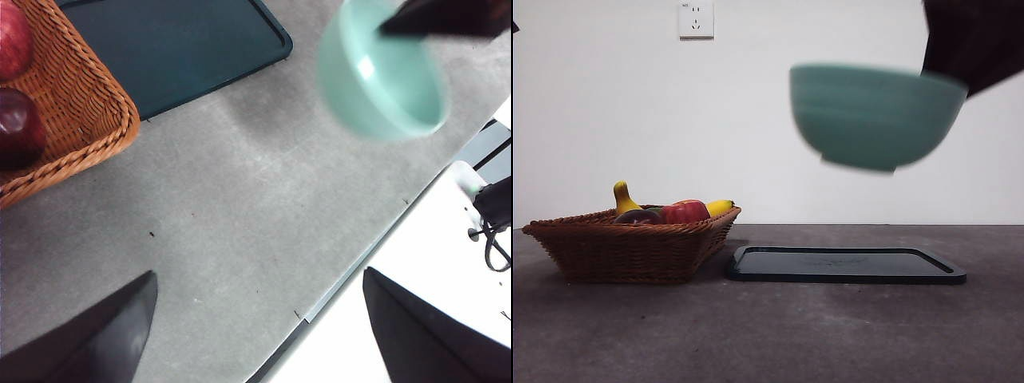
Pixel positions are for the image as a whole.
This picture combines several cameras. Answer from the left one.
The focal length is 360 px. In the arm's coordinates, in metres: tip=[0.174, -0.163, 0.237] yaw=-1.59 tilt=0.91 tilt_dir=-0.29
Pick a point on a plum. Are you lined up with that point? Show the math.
Plum: pixel (20, 127)
Going straight down, the gripper lands at: (178, 347)
Offset right in the image: about -0.141 m
Offset up in the image: about 0.140 m
Image right, in the arm's axes = (cos(yaw), sin(yaw)) = (cos(-1.59), sin(-1.59)) = (-0.019, -1.000)
Image up, in the arm's axes = (-sin(yaw), cos(yaw)) = (1.000, -0.019)
Move = offset right * image right + offset up * image up = -0.141 * (-0.019, -1.000) + 0.140 * (1.000, -0.019) = (0.143, 0.138) m
Goal = tip + move = (0.174, -0.163) + (0.143, 0.138) = (0.317, -0.025) m
Length of the move = sqrt(0.143^2 + 0.138^2) = 0.199 m
Lined up (within 0.02 m)? 0.199 >= 0.02, so no
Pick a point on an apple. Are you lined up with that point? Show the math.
Apple: pixel (12, 40)
Going straight down, the gripper lands at: (178, 347)
Offset right in the image: about -0.163 m
Offset up in the image: about 0.211 m
Image right, in the arm's axes = (cos(yaw), sin(yaw)) = (cos(-1.59), sin(-1.59)) = (-0.019, -1.000)
Image up, in the arm's axes = (-sin(yaw), cos(yaw)) = (1.000, -0.019)
Move = offset right * image right + offset up * image up = -0.163 * (-0.019, -1.000) + 0.211 * (1.000, -0.019) = (0.214, 0.159) m
Goal = tip + move = (0.174, -0.163) + (0.214, 0.159) = (0.388, -0.004) m
Length of the move = sqrt(0.214^2 + 0.159^2) = 0.267 m
Lined up (within 0.02 m)? 0.267 >= 0.02, so no
